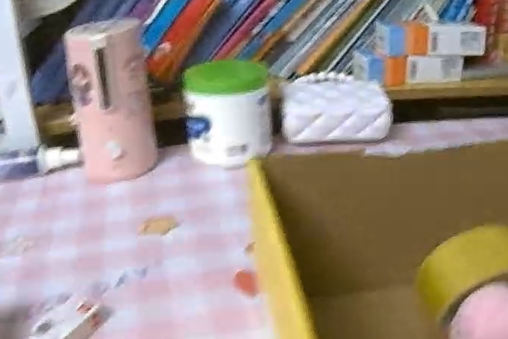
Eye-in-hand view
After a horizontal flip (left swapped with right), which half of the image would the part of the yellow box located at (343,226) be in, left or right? left
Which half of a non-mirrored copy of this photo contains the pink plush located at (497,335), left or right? right
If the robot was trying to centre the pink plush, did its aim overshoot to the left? yes
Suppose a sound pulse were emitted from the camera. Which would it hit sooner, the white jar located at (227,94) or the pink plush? the pink plush
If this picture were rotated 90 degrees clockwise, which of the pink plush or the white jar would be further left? the pink plush
